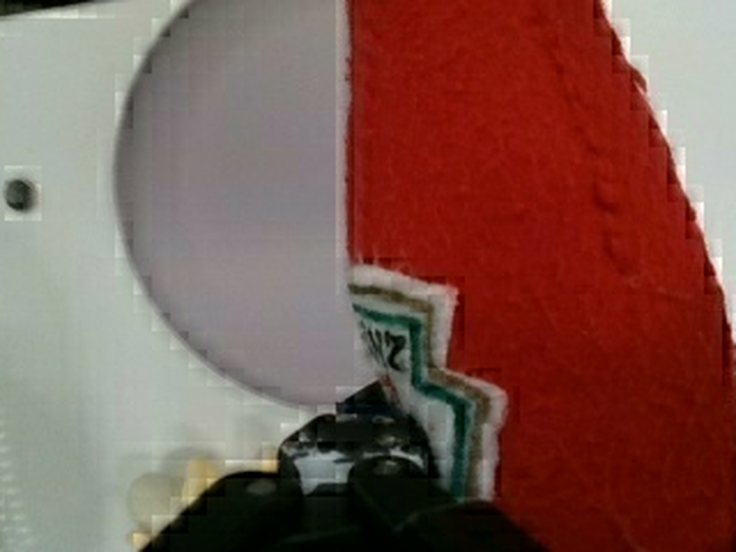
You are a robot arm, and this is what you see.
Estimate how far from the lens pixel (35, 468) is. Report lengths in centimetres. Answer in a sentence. Pixel (35, 468) is at a depth of 42.7 cm.
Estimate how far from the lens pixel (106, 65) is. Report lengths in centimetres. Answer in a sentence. Pixel (106, 65) is at a depth of 40.6 cm.
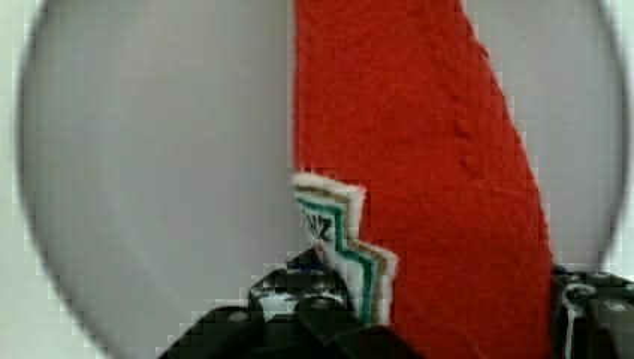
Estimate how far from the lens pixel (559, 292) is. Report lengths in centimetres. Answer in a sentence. Pixel (559, 292) is at a depth of 12.4 cm.
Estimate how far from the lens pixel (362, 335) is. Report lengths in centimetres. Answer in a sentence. Pixel (362, 335) is at a depth of 8.8 cm.
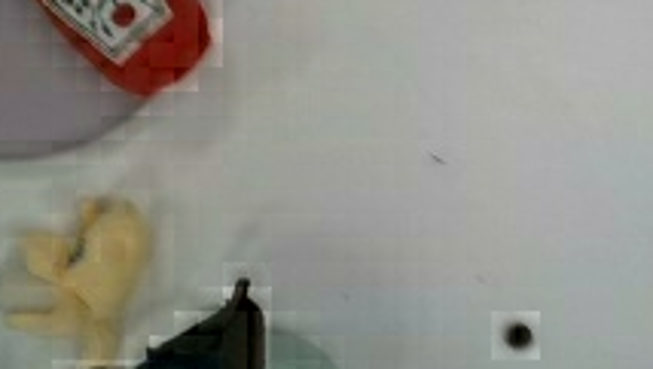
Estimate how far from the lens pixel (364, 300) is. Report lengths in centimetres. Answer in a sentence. Pixel (364, 300) is at a depth of 57.2 cm.
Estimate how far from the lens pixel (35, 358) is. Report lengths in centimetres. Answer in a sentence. Pixel (35, 358) is at a depth of 57.0 cm.
